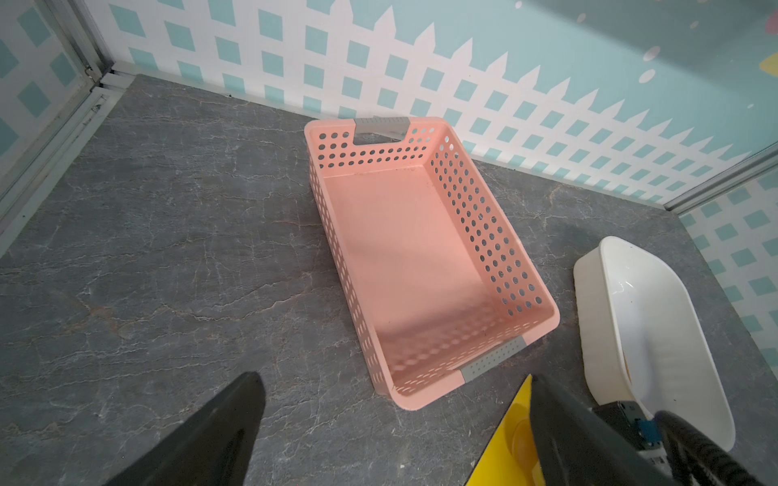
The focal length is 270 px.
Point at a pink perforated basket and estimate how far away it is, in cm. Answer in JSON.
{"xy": [449, 299], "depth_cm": 35.5}
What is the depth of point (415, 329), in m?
0.323
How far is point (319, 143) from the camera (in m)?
0.335
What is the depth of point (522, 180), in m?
0.531
